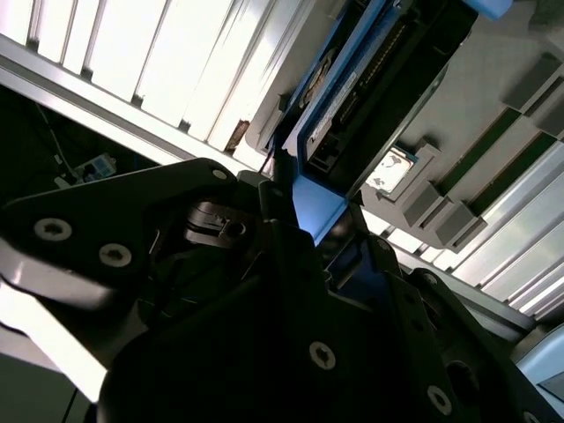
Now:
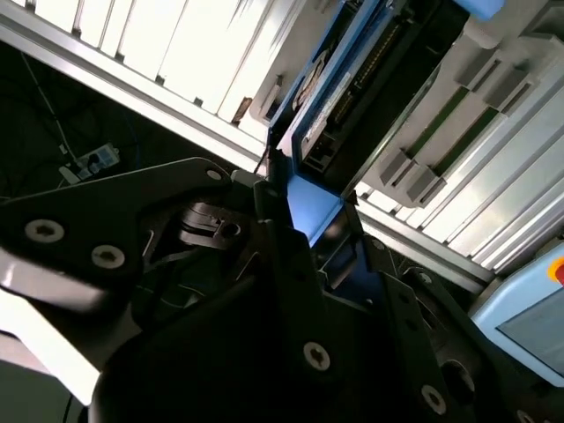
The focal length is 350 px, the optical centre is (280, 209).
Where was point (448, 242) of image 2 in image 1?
[481, 286]
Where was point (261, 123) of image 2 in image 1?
[259, 154]
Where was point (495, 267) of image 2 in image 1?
[537, 313]
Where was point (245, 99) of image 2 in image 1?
[241, 122]
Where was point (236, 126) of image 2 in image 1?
[230, 155]
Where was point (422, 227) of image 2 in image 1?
[452, 269]
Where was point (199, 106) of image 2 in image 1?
[185, 131]
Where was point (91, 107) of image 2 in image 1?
hidden
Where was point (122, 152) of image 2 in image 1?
[118, 161]
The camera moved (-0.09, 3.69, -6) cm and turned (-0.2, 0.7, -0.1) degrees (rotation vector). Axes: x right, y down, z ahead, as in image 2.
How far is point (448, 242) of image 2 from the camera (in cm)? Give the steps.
In image 1: (481, 286)
Lens distortion: small
With the camera's turn undone = (481, 286) rotated by (0.2, -0.7, 0.1) degrees = (475, 285)
Parallax in y = 285 − 242 = 43 px
Pixels from centre = 285 − 209 = 76 px
Depth = (focal length × move down − pixels from centre × move ahead) / parallax = (350 × 3.69 − 76 × (-6)) / 43 = (1291.5 − (-456)) / 43 = 1747.5 / 43 = 40.6 cm
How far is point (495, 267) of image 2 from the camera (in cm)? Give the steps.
In image 1: (537, 313)
Lens distortion: small
With the camera's turn undone = (537, 313) rotated by (0.2, -0.7, 0.1) degrees = (530, 311)
Parallax in y = 311 − 267 = 44 px
Pixels from centre = 311 − 209 = 102 px
Depth = (focal length × move down − pixels from centre × move ahead) / parallax = (350 × 3.69 − 102 × (-6)) / 44 = (1291.5 − (-612)) / 44 = 1903.5 / 44 = 43.3 cm
